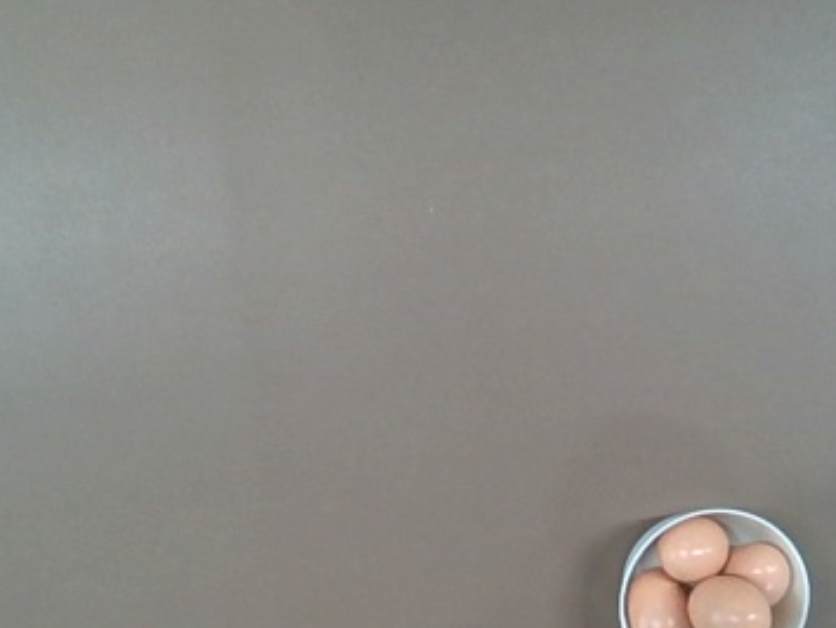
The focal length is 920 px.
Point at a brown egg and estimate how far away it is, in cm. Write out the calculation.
Position in the image: (657, 600)
Opposite edges: (628, 619), (685, 606)
Apparent size = √((685 - 628)² + (619 - 606)²) = 58 px
Real size ≈ 3.6 cm
Depth = focal length × real size / apparent size = 920 × 3.6 / 58 = 57.1 cm
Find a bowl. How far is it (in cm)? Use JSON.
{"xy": [745, 530], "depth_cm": 58.3}
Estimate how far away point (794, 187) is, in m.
0.570
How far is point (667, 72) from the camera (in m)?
0.557
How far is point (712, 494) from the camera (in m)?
0.598
